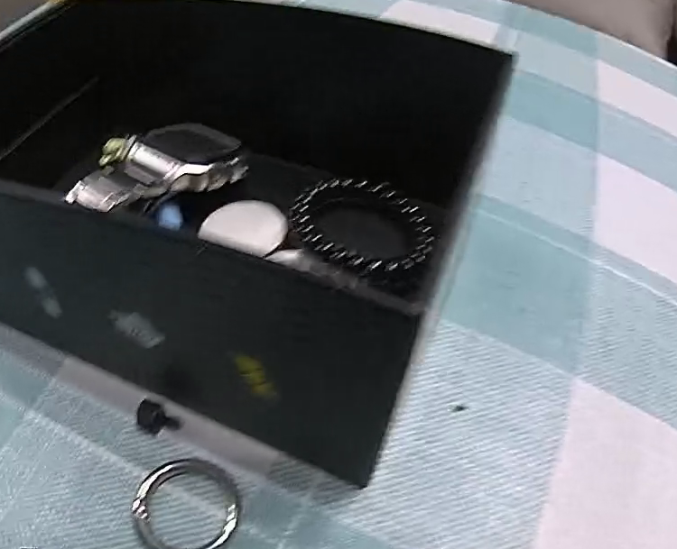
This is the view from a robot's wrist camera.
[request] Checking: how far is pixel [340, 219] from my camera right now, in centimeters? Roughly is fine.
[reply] It's about 20 cm away.
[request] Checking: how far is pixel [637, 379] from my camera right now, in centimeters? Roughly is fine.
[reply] It's about 17 cm away.
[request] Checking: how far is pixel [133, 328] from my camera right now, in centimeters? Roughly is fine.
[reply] It's about 13 cm away.
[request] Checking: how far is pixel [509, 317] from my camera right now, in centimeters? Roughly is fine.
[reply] It's about 18 cm away.
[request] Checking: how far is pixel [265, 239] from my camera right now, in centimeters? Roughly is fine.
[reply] It's about 19 cm away.
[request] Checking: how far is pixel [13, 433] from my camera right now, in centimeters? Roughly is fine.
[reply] It's about 14 cm away.
